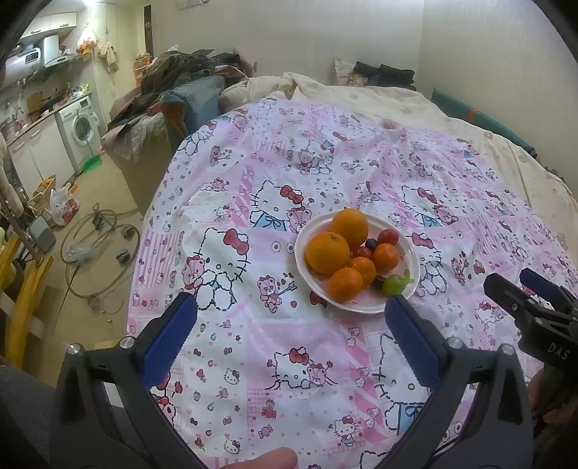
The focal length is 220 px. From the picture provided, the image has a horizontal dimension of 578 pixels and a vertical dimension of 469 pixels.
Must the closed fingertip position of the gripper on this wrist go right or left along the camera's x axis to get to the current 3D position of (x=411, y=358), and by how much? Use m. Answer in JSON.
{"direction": "right", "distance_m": 0.049}

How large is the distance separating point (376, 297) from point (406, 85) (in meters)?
1.610

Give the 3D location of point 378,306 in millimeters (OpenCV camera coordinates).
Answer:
(114, 97, 264)

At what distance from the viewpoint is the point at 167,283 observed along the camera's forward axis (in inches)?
11.14

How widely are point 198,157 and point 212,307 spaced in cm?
32.8

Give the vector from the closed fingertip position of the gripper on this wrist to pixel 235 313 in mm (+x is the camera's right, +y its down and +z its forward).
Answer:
(-65, 63, 119)

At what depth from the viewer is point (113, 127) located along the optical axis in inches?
23.75

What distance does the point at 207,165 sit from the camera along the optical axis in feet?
1.453

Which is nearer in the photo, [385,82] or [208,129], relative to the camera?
[208,129]

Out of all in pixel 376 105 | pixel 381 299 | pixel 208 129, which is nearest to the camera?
pixel 381 299

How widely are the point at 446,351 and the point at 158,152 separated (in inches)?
32.76

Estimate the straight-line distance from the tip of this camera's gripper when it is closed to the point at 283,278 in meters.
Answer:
0.168

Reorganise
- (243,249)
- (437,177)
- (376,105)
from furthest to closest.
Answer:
(376,105) → (437,177) → (243,249)

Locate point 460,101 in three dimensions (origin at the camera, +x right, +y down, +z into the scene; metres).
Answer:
(1.084, -0.835, 0.921)

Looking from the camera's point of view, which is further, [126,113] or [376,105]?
[376,105]

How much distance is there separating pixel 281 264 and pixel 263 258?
0.093 feet

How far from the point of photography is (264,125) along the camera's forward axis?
1.976 feet

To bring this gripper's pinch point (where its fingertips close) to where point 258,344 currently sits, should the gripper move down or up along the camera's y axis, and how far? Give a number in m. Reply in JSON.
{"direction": "down", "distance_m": 0.093}

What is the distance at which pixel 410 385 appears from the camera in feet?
0.633

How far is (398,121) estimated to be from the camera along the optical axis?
2.852ft

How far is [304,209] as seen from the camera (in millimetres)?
399

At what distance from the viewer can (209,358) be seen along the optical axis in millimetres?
203

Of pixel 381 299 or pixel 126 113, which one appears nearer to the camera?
pixel 381 299

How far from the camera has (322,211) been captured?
1.321ft

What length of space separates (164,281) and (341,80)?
162.4 centimetres

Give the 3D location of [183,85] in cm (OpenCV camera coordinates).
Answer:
(-27.6, -37.7, 43.5)

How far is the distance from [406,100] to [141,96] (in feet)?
4.525
